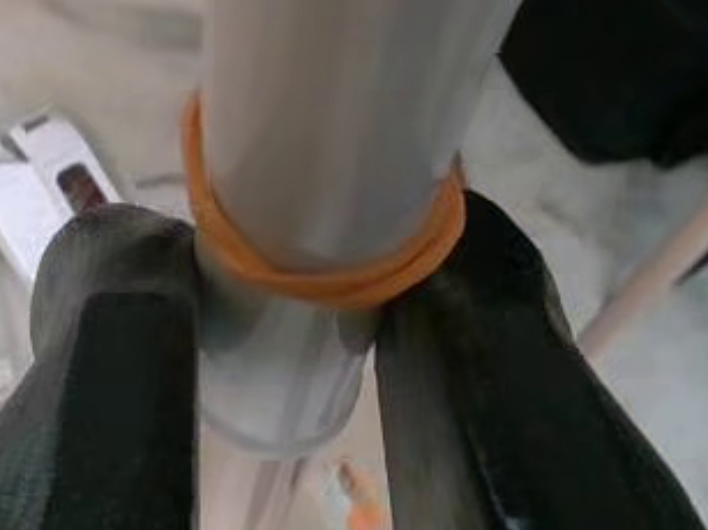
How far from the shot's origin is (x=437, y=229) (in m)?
0.077

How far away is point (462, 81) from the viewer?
6.6cm

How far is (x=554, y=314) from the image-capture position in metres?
0.077

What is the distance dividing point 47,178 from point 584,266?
1.792 feet

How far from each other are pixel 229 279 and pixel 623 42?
90.4cm

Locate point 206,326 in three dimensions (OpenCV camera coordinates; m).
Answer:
(-0.014, 0.006, 0.090)

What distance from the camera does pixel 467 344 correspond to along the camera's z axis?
0.071 meters

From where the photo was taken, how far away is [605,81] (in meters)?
0.963

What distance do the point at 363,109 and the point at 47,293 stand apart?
39mm

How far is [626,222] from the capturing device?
105.3 centimetres

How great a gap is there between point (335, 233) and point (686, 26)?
86.3cm

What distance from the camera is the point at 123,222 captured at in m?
0.090

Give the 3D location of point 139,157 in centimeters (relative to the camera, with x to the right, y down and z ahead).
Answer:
(-21.4, -10.7, 91.4)

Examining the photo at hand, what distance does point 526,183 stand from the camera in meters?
1.027

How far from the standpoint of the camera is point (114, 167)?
2.964ft

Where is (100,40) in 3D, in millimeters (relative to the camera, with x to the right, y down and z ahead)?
(-267, -237, 953)
